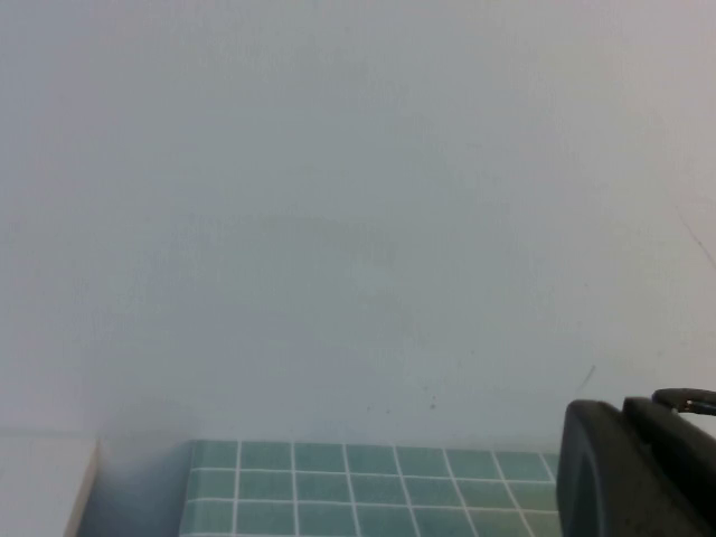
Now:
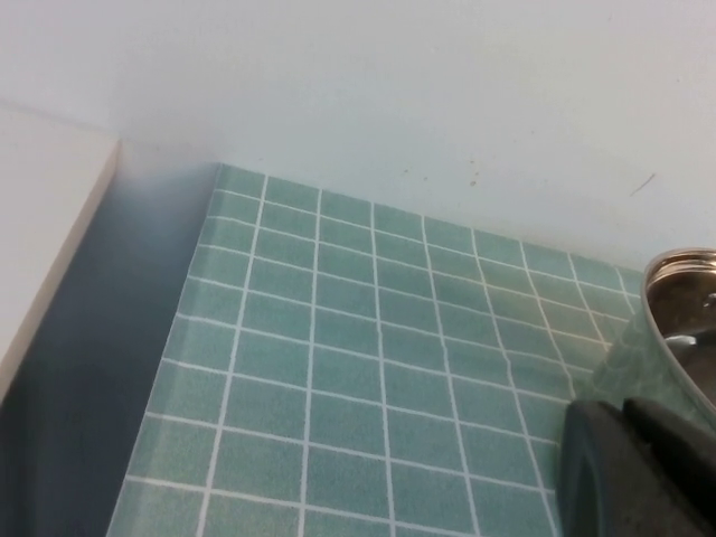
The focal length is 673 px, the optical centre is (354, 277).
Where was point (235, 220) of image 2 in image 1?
[214, 499]
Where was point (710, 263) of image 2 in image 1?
hidden
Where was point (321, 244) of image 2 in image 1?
[300, 503]
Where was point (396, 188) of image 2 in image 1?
[363, 426]
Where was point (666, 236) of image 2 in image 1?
hidden
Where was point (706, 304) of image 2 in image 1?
hidden
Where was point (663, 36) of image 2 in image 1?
[562, 253]
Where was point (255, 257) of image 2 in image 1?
[237, 535]
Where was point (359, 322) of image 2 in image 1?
out of view
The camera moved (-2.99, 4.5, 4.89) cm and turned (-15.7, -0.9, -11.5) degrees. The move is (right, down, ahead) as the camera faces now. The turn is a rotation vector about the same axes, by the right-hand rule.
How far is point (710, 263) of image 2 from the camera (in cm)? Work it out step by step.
In image 1: hidden, so can't triangulate
Depth ≈ 45.5 cm
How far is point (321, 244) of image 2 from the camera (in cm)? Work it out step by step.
In image 1: (300, 503)
Lens distortion: small
Corrected for the turn = (300, 503) rotated by (15.7, 0.9, 11.5) degrees = (289, 298)
Parallax in y = 298 - 244 = 54 px
Pixels from centre = 298 - 277 = 21 px
Depth = (focal length · move down - pixels from centre · move ahead) / parallax = (673 · 4.5 - 21 · 4.89) / 54 = (3028.5 - 102.69) / 54 = 2925.81 / 54 = 54.2 cm
